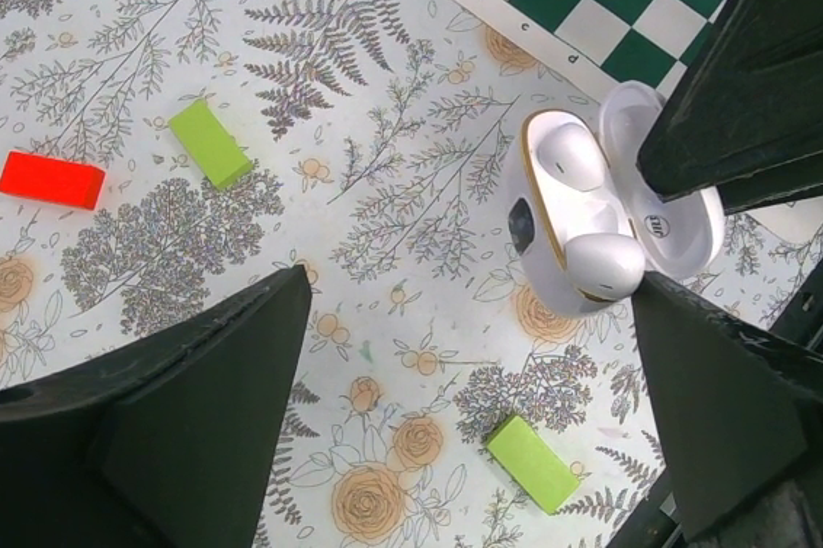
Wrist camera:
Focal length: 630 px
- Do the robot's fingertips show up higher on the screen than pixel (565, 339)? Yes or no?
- Yes
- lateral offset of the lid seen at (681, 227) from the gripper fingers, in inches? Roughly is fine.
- Right: 2 inches
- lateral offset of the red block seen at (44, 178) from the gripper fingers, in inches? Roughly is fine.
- Left: 10 inches
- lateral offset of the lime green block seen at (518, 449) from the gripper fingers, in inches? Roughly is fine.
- Right: 1 inch
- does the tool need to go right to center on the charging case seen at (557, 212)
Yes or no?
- Yes
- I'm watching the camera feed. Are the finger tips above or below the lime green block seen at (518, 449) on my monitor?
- Above
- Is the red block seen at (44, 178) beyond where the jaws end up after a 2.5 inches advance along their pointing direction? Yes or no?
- Yes
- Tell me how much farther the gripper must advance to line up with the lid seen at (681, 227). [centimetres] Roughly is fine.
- About 1 centimetre
